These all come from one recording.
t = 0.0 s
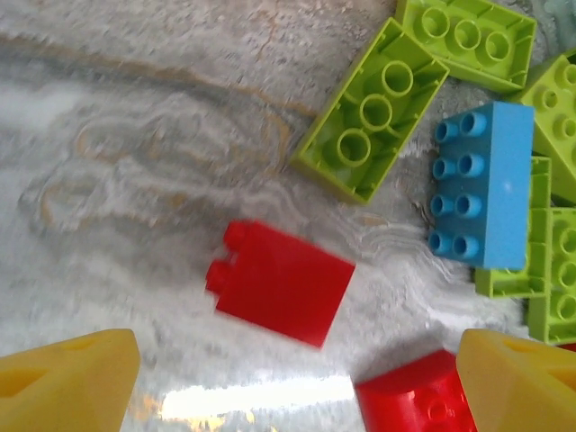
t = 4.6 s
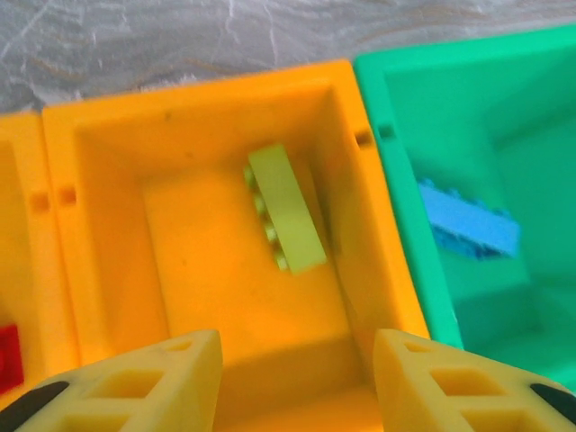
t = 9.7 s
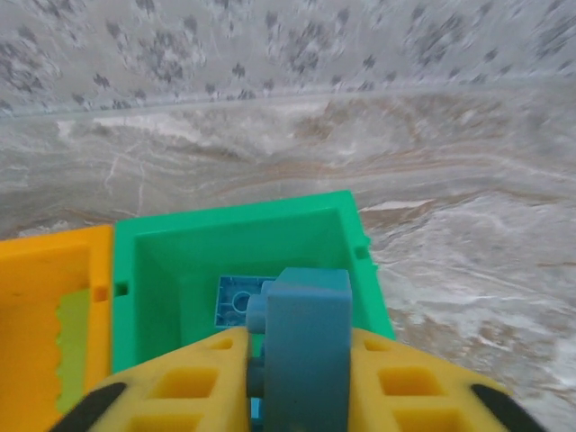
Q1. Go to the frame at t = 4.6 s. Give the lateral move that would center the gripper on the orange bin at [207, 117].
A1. Left: 1.4 inches

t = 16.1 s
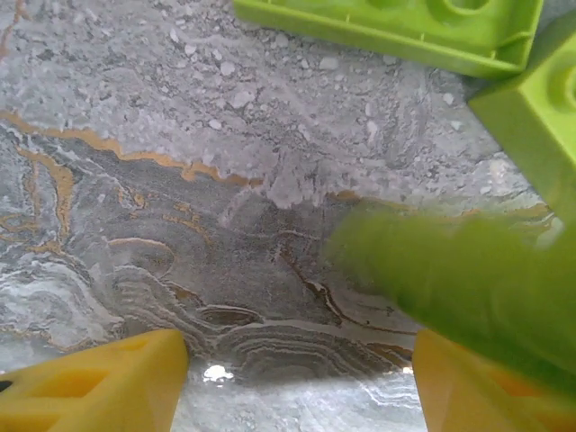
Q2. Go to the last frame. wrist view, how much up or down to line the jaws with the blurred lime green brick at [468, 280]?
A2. Up: 0.6 inches

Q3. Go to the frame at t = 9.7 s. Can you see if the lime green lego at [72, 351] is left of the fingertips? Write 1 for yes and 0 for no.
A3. 1

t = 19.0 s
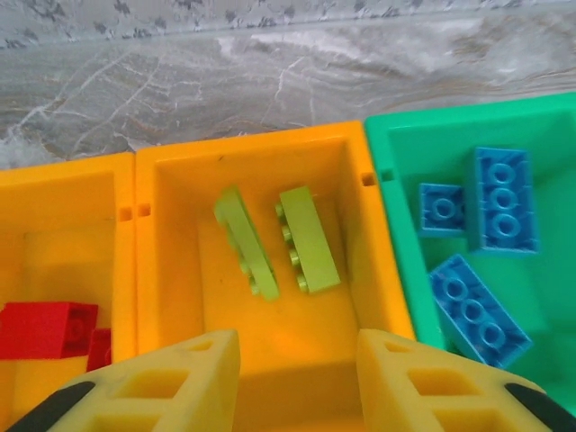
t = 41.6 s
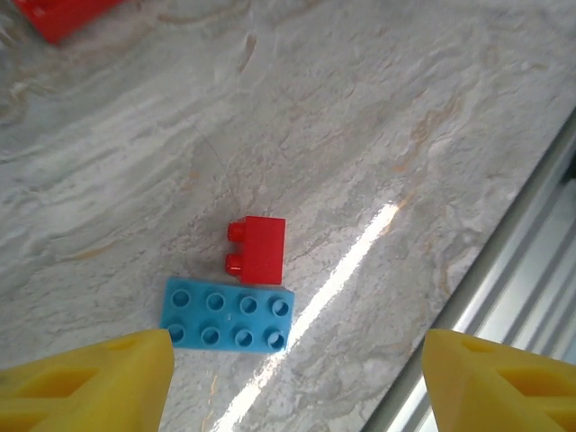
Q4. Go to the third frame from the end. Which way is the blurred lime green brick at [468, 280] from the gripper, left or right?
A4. Right

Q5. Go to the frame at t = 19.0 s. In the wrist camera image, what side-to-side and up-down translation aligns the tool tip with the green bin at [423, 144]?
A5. Right: 2.8 inches / up: 0.9 inches

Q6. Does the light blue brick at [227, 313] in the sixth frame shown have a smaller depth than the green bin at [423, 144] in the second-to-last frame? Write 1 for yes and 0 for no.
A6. 1

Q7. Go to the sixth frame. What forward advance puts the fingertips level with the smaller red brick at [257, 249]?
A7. 2.9 inches

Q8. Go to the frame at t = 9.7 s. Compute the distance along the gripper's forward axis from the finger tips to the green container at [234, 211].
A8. 3.6 inches

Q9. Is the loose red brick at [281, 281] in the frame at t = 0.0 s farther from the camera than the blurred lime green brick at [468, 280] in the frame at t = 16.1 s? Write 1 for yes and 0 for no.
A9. 1

